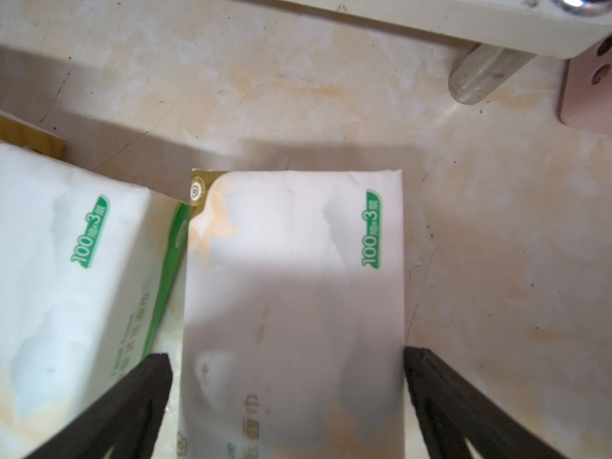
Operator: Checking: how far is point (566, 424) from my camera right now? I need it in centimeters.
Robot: 15.6 centimeters.
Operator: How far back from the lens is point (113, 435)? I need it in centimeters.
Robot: 6.5 centimeters.
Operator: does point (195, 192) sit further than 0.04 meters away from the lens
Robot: Yep.
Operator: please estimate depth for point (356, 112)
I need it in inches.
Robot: 6.4 inches.
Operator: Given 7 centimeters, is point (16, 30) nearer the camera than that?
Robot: Nope.
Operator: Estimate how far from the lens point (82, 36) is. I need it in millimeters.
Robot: 160 millimeters.
